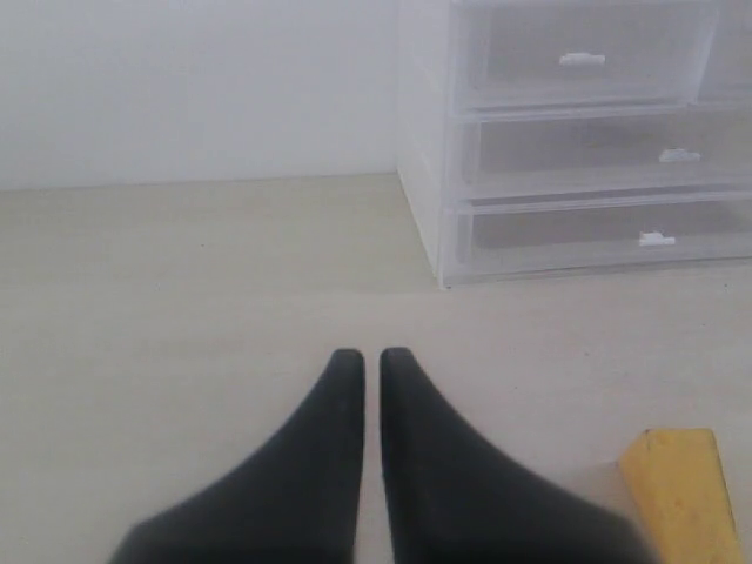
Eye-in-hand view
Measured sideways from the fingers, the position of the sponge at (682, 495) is 146 mm to the right.
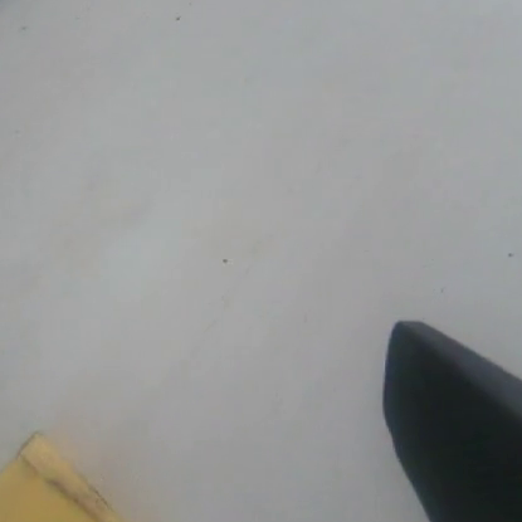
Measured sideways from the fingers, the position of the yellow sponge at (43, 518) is 45 mm to the left.
